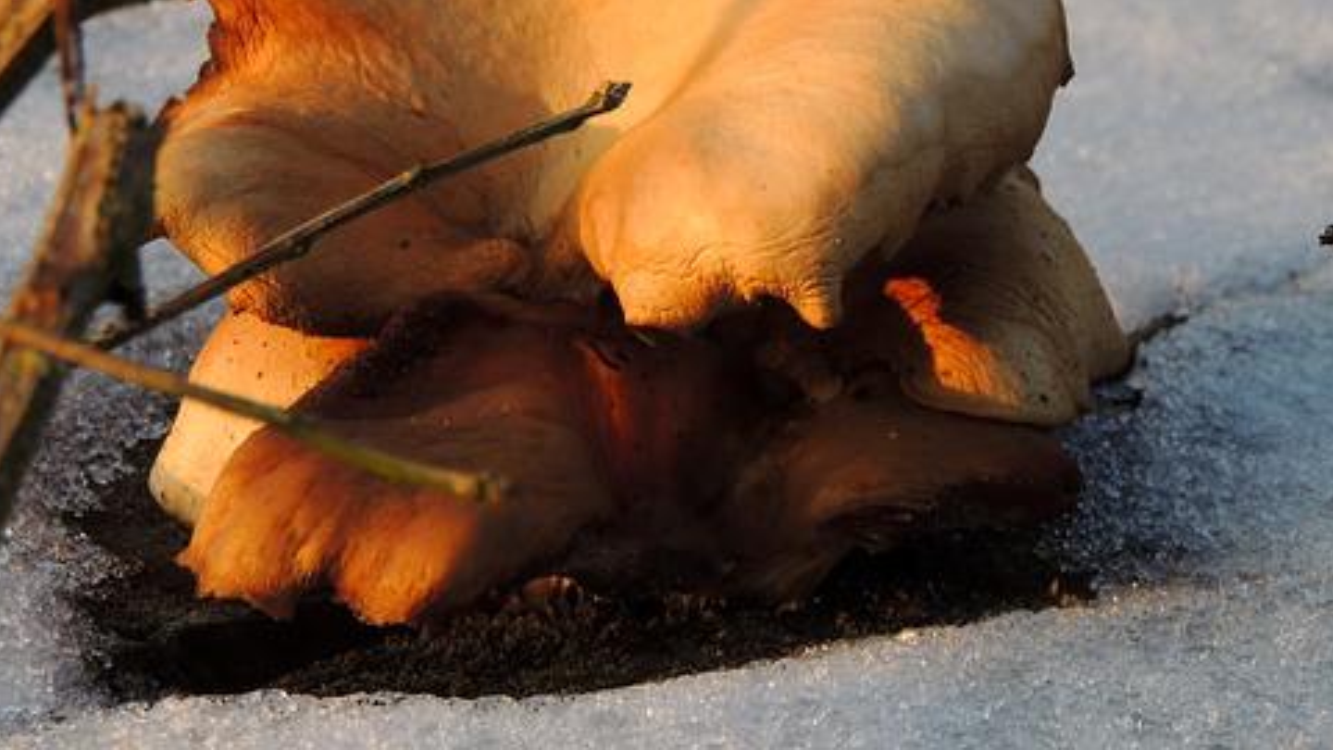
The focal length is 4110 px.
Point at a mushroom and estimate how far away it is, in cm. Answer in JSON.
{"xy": [662, 231], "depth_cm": 42.3}
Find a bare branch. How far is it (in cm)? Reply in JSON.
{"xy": [387, 195], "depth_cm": 40.8}
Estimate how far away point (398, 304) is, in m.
0.451
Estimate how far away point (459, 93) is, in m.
0.469
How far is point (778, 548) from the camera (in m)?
0.447
